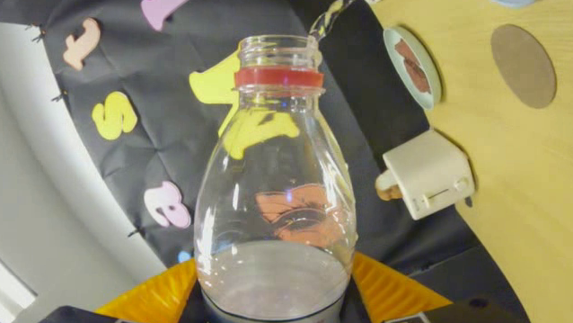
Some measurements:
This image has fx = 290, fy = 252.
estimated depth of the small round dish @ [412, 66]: 20 inches
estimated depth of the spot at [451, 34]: 12 inches
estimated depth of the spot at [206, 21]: 32 inches
